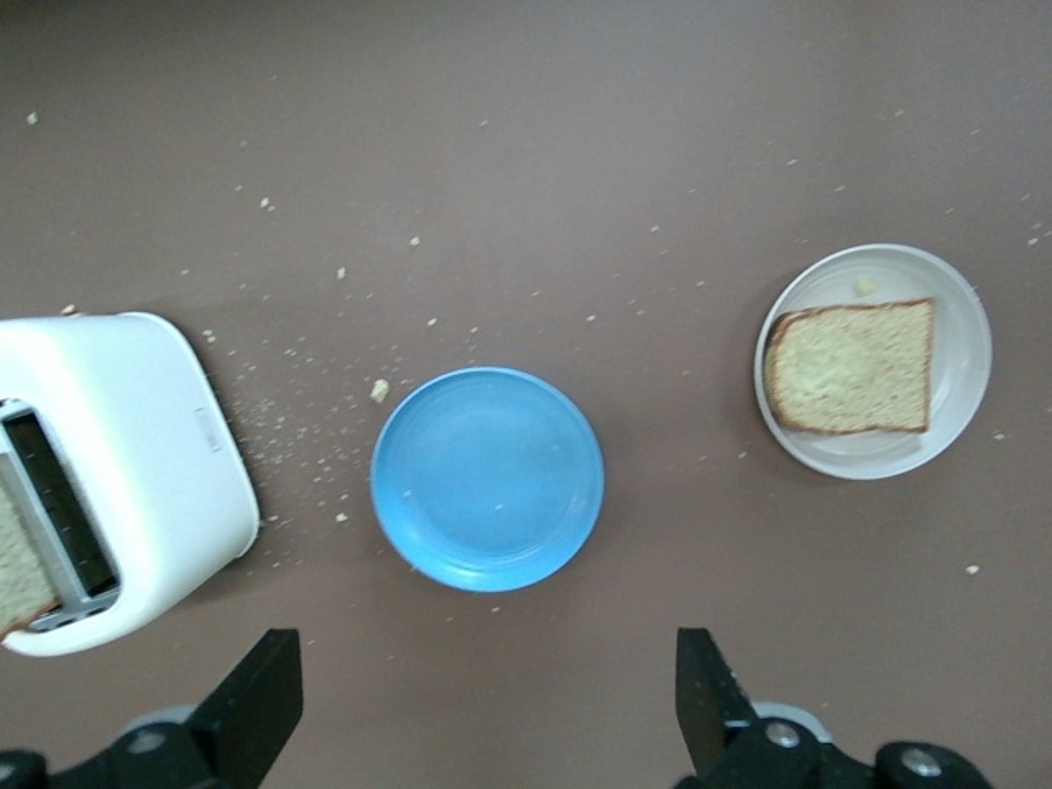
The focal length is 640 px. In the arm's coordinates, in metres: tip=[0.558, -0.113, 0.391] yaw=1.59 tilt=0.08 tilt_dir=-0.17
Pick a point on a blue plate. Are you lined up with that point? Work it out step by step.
Blue plate: pixel (487, 461)
Where the gripper would land: (526, 398)
Error right in the picture ≈ -0.036 m
Error up in the picture ≈ -0.055 m
Picture right, in the arm's axes = (cos(yaw), sin(yaw)) = (cos(1.59), sin(1.59)) = (-0.019, 1.000)
Picture up, in the arm's axes = (-sin(yaw), cos(yaw)) = (-1.000, -0.019)
Move = error right × picture right + error up × picture up = -0.036 × (-0.019, 1.000) + (-0.055) × (-1.000, -0.019) = (0.056, -0.035) m
Target = tip + move = (0.558, -0.113) + (0.056, -0.035) = (0.614, -0.148) m
Distance to move = √(0.056² + (-0.035)²) = 0.066 m
Lined up (within 0.02 m)? 0.066 ≥ 0.02, so no
